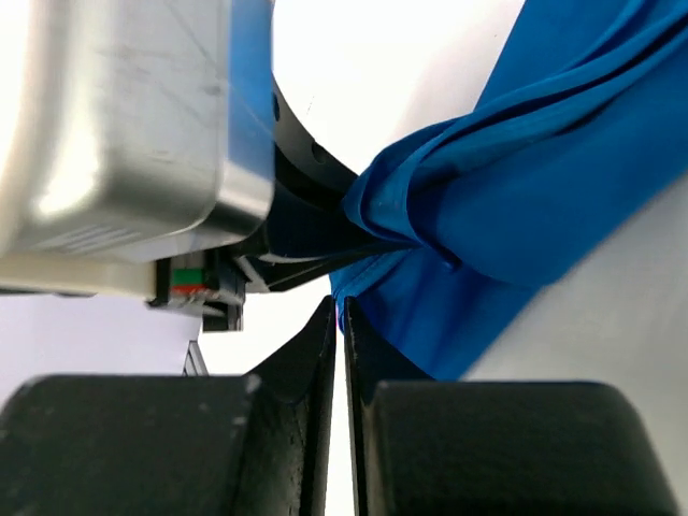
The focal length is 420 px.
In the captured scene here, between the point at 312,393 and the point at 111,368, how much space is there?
61.7cm

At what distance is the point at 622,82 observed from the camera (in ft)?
0.410

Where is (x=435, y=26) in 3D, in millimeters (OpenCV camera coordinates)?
(50, -127, 229)

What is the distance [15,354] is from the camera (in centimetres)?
52.0

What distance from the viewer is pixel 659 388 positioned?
117 millimetres

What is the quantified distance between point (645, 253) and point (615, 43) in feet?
0.223

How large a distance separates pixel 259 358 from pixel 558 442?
0.367 m

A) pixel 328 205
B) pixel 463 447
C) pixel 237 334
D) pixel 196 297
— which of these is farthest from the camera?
pixel 237 334

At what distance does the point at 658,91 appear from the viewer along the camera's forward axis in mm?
122

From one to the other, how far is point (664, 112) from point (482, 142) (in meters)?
0.051

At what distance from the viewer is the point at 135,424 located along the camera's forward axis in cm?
3.1

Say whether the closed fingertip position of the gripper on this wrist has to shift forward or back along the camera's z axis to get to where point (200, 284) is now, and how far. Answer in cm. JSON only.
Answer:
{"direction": "back", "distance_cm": 4.5}

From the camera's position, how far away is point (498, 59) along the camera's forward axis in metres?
0.171

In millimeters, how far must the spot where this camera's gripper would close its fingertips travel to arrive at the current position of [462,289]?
57

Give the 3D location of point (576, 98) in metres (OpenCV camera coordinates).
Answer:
(0.071, -0.049, 0.128)

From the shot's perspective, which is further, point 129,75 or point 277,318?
point 277,318

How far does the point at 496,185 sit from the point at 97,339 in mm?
582

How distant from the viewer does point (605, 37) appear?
13.5 cm

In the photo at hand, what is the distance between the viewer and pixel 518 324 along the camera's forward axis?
6.23 inches

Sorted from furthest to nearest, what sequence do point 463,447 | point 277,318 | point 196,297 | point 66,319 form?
point 66,319, point 277,318, point 196,297, point 463,447

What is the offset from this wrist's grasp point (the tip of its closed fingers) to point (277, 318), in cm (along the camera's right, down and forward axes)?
(-5.4, 3.4, 20.5)

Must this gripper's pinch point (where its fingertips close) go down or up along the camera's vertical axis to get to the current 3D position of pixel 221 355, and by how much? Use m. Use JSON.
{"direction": "down", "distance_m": 0.093}

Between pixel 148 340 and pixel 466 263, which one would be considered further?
pixel 148 340

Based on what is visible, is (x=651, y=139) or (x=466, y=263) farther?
(x=466, y=263)

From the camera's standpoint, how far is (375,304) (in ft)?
0.705

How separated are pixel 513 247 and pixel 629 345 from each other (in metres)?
0.046

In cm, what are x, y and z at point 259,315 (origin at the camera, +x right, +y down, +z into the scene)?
(-8.0, 5.4, 39.1)
